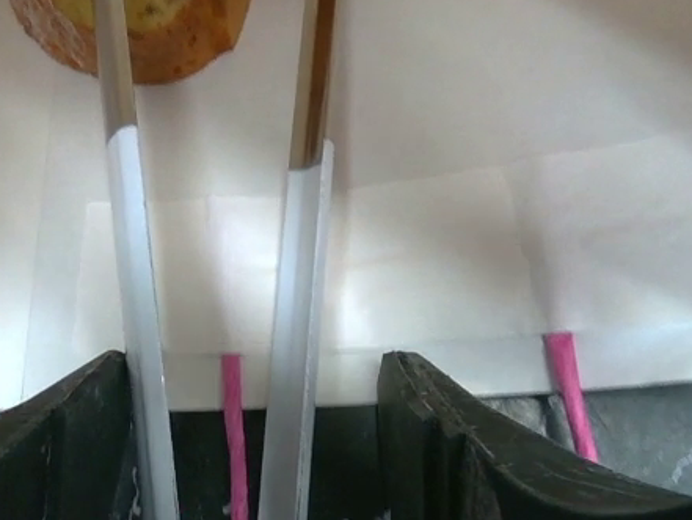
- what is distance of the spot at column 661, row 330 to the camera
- Its depth is about 15.6 centimeters.
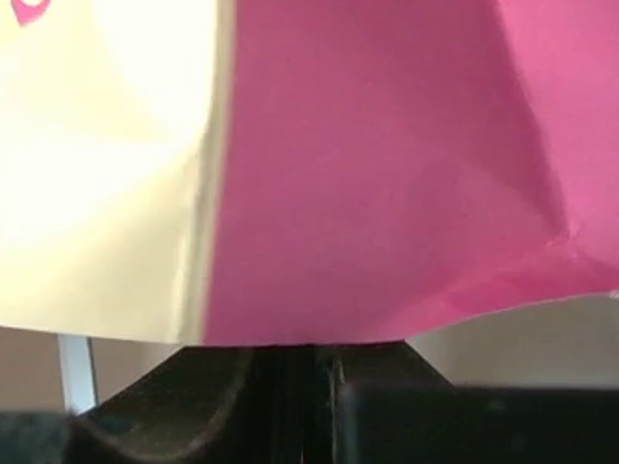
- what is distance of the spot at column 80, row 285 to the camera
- Its depth is about 9.4 centimeters.
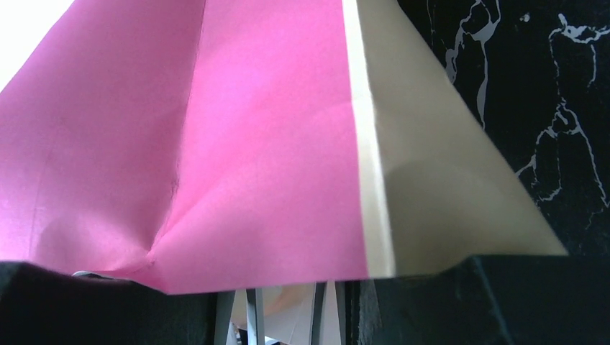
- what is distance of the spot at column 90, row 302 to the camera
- Its depth is about 4.4 centimeters.
